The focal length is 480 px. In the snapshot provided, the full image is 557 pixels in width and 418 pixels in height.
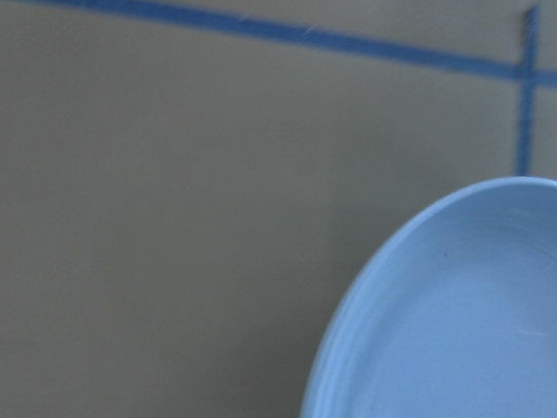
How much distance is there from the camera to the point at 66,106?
8.73 inches

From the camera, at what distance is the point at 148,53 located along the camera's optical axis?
0.232 m

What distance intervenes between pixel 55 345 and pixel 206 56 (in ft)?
0.509

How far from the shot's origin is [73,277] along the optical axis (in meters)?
0.219

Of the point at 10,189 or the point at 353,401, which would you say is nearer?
the point at 353,401

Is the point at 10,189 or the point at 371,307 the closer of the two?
the point at 371,307

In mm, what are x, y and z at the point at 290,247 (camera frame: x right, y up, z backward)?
(6, -20, -248)

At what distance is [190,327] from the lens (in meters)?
0.233

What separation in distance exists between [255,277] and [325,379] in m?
0.075

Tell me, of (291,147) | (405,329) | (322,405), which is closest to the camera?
(322,405)

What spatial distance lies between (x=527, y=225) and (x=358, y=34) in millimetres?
130

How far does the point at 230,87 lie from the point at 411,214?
0.390 feet

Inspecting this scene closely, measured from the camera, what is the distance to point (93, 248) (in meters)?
0.222

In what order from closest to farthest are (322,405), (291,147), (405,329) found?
(322,405) < (405,329) < (291,147)

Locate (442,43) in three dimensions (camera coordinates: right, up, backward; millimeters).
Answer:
(93, 93, -276)

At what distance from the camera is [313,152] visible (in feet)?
0.830

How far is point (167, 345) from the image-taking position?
0.229 meters

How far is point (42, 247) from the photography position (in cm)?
21.6

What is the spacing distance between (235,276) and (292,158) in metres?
0.067

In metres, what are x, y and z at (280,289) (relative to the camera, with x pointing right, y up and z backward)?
(0.001, -0.041, -0.245)

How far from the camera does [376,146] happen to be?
0.263 metres

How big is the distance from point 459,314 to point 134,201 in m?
0.155

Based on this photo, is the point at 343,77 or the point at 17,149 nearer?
the point at 17,149
